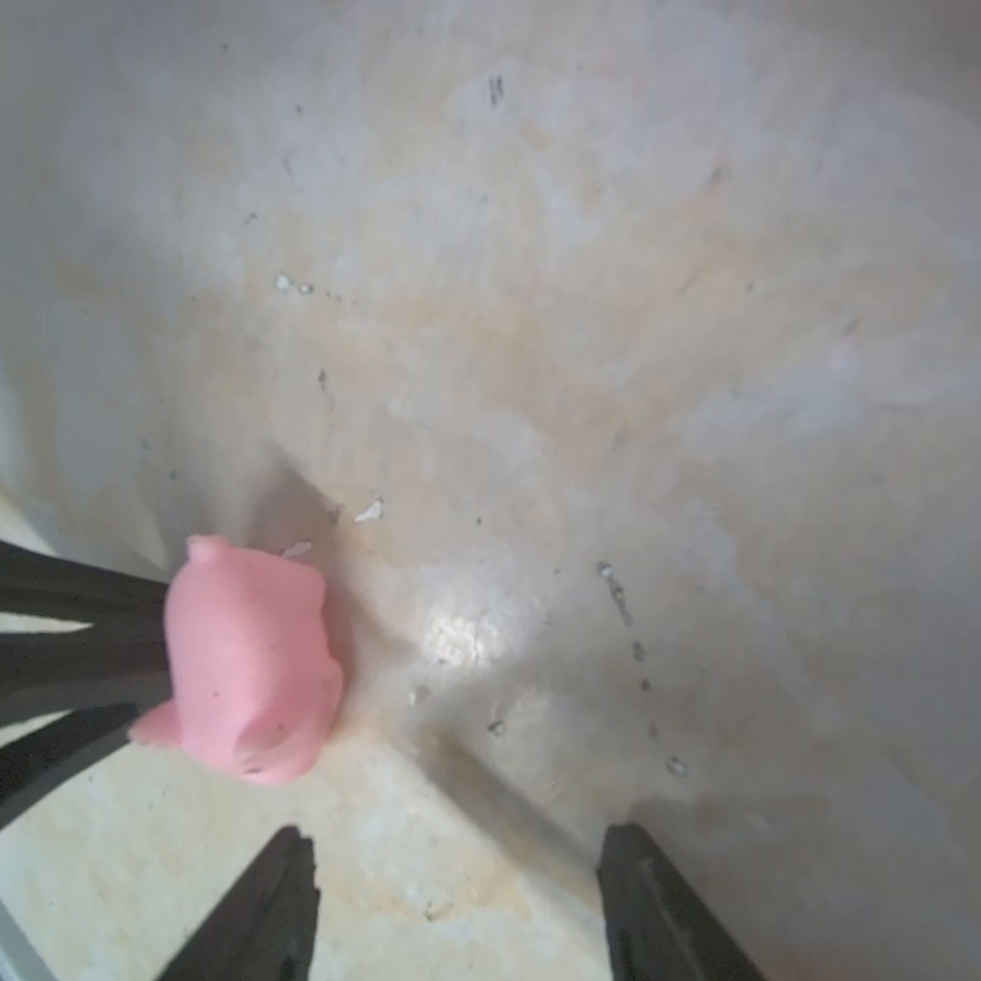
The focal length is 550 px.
I can touch the pink pig with my fingertips by moving 4.2 cm to the left, 2.2 cm up and 1.4 cm forward.
